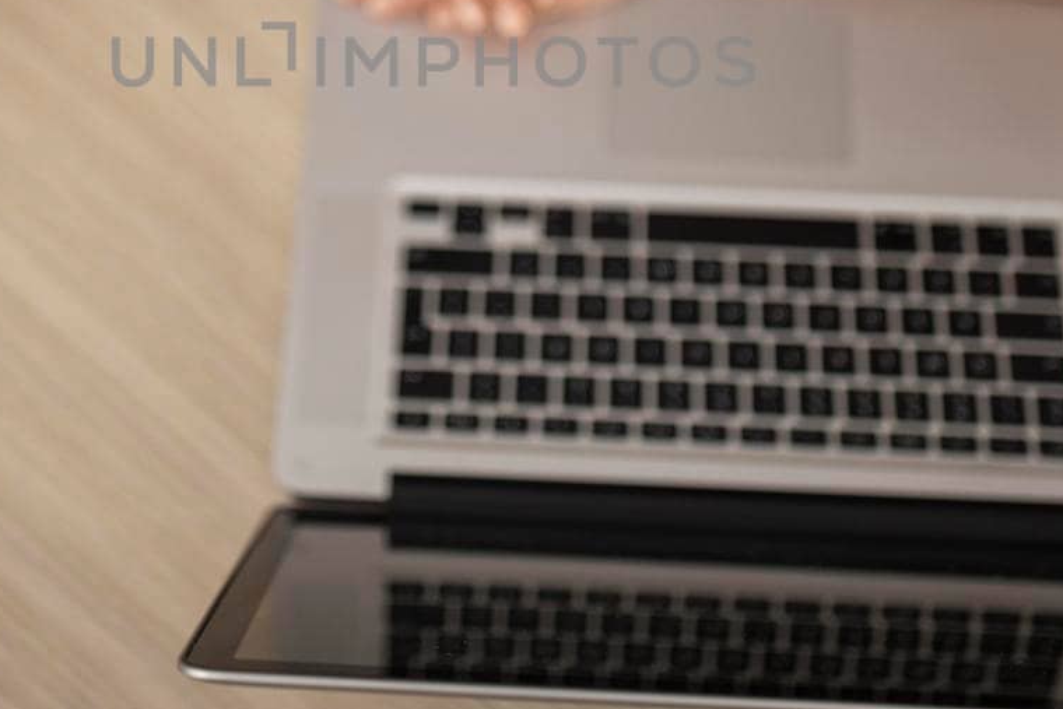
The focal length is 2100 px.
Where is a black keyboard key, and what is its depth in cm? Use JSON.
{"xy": [753, 231], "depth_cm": 84.2}
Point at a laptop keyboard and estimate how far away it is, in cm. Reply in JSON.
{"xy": [730, 330], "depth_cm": 82.6}
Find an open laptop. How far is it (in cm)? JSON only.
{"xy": [755, 375], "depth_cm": 82.0}
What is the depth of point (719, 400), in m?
0.816
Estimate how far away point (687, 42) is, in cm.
89.1
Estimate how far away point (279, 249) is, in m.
0.856
